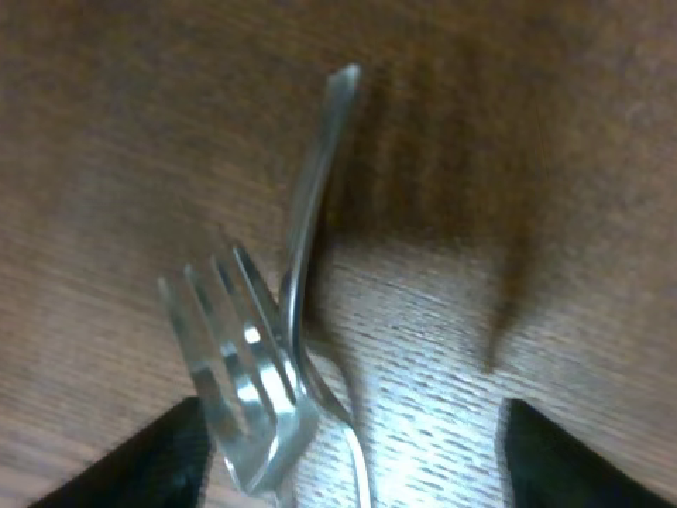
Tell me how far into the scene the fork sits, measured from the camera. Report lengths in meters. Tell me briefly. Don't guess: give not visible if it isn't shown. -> The estimated depth of the fork from the camera is 0.108 m.
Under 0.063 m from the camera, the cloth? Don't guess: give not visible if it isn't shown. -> not visible
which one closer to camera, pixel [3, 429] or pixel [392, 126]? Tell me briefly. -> In the comparison between pixel [3, 429] and pixel [392, 126], the closer to the camera is pixel [392, 126].
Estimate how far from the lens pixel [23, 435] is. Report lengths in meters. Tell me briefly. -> In camera coordinates, pixel [23, 435] has a depth of 0.120 m.
